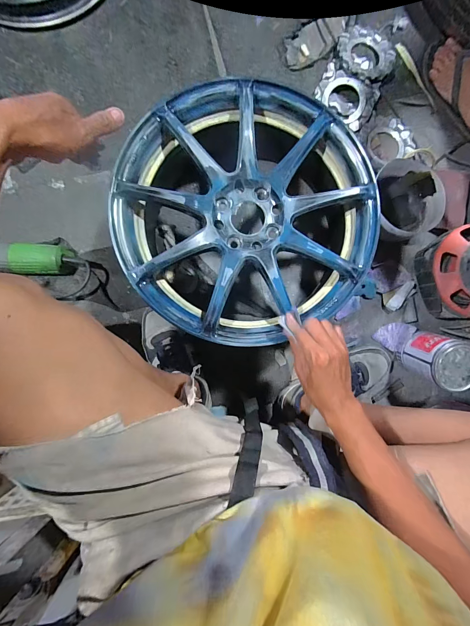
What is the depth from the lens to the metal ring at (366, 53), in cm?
67.8
